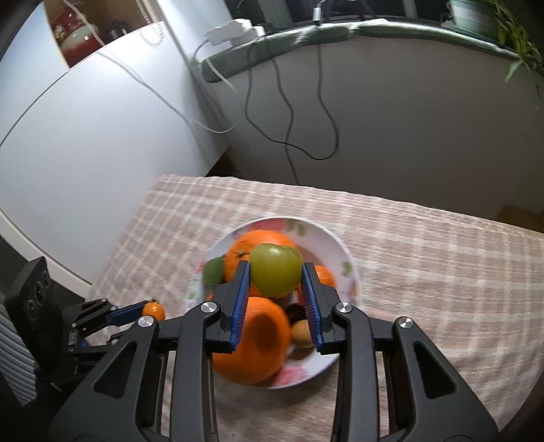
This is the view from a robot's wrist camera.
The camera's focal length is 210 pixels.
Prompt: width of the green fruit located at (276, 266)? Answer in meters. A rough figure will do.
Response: Approx. 0.03 meters.

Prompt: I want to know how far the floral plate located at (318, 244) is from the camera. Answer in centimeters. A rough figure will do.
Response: Approx. 21 centimeters.

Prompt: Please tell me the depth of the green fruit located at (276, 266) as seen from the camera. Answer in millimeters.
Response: Approx. 109 millimeters.

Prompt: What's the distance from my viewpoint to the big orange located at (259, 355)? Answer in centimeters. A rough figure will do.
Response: Approx. 12 centimeters.

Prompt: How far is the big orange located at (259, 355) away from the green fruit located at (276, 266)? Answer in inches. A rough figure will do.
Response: Approx. 3 inches.

